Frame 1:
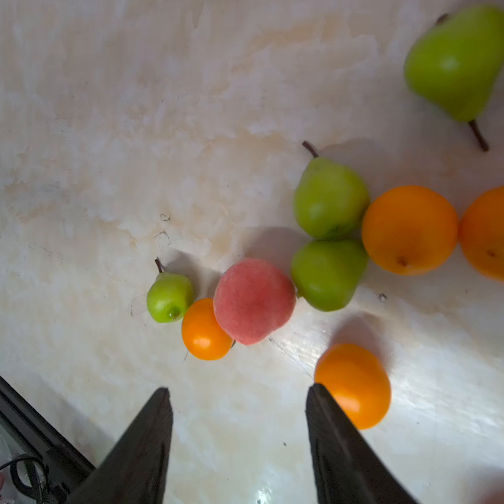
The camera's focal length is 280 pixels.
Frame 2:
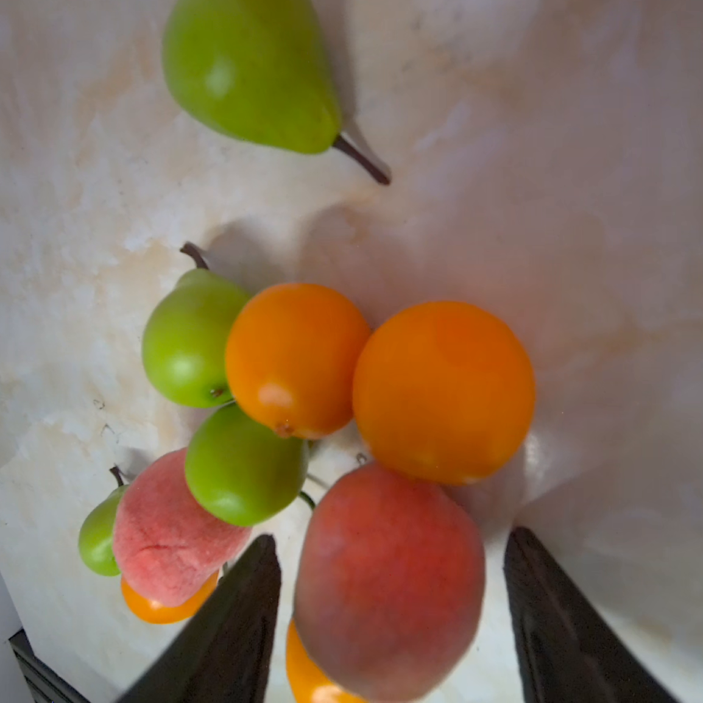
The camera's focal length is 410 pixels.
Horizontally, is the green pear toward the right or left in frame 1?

right

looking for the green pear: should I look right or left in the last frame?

left

